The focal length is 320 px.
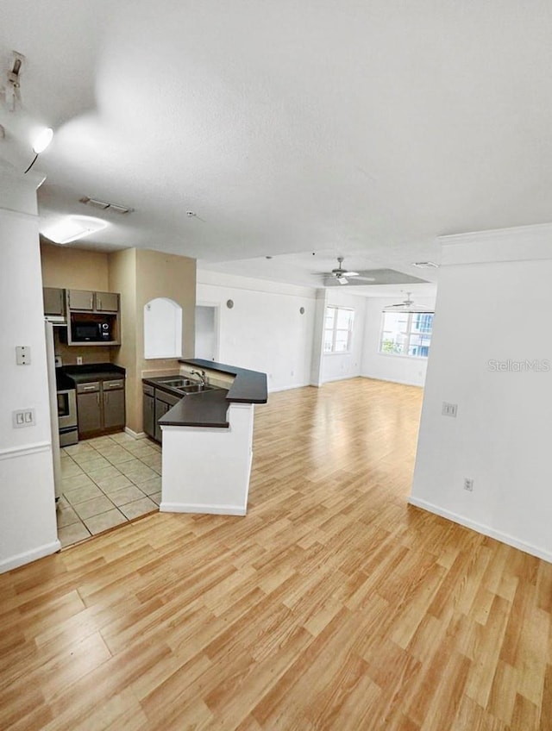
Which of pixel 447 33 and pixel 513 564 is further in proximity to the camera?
pixel 513 564

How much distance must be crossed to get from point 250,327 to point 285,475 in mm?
4068

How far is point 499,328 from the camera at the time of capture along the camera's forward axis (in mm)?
2732

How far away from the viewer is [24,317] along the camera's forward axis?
2125 millimetres

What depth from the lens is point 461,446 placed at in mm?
2984

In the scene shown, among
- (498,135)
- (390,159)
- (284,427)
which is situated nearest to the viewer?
(498,135)

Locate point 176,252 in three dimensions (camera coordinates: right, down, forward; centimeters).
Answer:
(-138, -157, 446)

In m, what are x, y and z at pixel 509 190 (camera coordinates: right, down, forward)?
(1.39, -1.04, 1.92)

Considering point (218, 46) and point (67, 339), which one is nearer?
point (218, 46)

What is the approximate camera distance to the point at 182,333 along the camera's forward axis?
493cm

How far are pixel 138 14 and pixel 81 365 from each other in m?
4.76

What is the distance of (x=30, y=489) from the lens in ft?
7.39

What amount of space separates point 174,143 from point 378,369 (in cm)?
980

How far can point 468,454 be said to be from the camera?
2.95 m

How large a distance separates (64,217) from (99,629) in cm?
337

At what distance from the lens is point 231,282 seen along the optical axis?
6.62 metres

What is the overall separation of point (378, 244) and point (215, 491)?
3.05 meters

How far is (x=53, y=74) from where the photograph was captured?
1.21 metres

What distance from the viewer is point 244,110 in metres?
1.34

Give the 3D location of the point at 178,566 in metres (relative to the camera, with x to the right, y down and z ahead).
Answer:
(-0.69, 1.44, 2.30)

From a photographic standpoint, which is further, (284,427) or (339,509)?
(284,427)

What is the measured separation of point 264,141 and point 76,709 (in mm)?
2764

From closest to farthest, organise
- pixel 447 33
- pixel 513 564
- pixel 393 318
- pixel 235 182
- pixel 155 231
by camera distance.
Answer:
pixel 447 33 < pixel 235 182 < pixel 513 564 < pixel 155 231 < pixel 393 318
